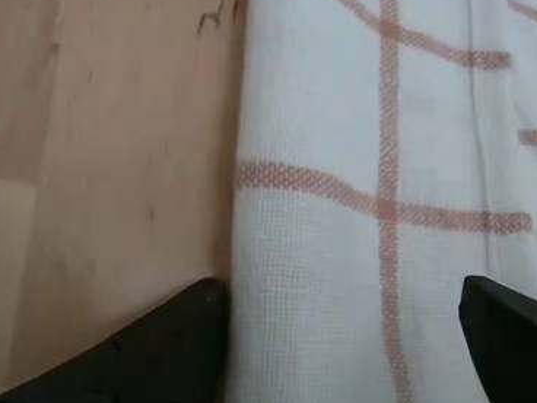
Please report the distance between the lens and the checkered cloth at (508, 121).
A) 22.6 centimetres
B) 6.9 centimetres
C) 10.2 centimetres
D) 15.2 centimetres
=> D) 15.2 centimetres
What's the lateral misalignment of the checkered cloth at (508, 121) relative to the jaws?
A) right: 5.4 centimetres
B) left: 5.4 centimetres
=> A) right: 5.4 centimetres
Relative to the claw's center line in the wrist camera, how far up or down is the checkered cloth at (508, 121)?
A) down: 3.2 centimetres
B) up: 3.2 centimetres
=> B) up: 3.2 centimetres
